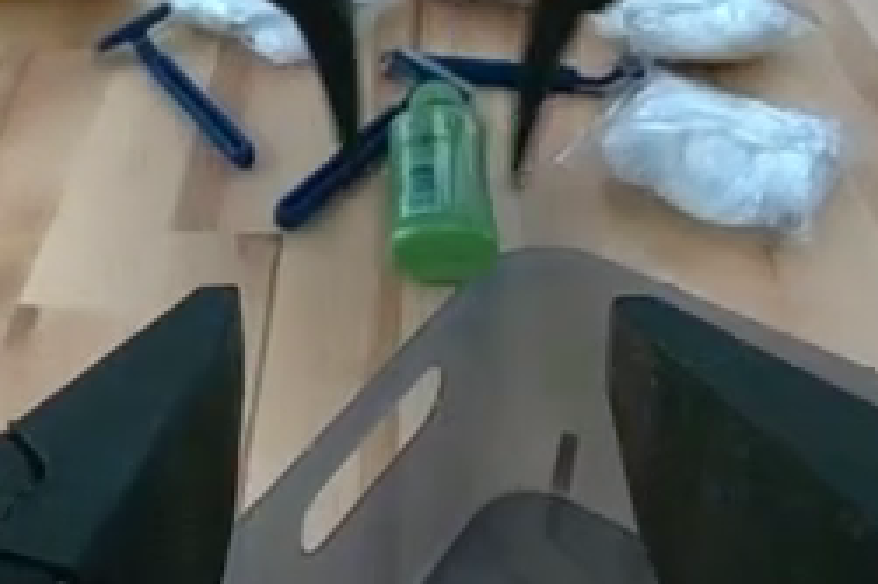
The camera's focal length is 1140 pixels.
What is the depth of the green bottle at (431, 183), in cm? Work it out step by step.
Actual size ≈ 3.3 cm
Opposite edges: (393, 183), (487, 183)
Size in pixels = 487 − 393 = 94 px
Distance from the camera = focal length × actual size / size in pixels = 1140 × 3.3 / 94 = 40.0 cm
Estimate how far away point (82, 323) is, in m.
0.379
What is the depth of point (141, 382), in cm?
8.5
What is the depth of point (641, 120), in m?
0.440
